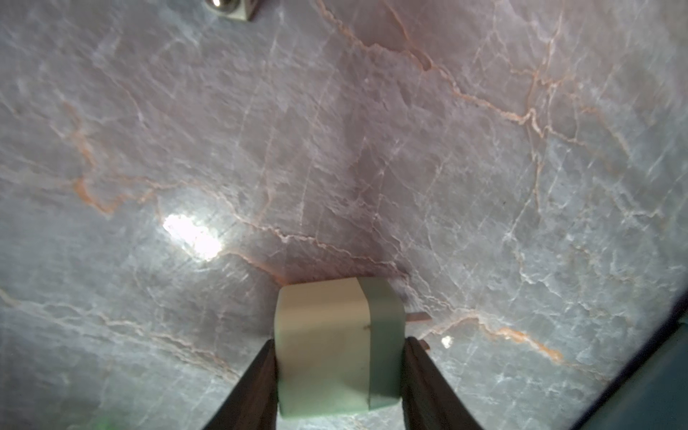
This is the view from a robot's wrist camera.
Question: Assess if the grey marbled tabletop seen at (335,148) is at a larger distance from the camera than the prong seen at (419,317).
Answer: nope

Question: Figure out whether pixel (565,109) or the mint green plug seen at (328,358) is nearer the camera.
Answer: mint green plug seen at (328,358)

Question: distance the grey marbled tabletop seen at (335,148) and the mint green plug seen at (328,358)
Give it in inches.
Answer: 2.8

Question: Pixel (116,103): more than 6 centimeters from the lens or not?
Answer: yep

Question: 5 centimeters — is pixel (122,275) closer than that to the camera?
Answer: nope

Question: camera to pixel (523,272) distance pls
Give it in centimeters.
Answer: 12.7

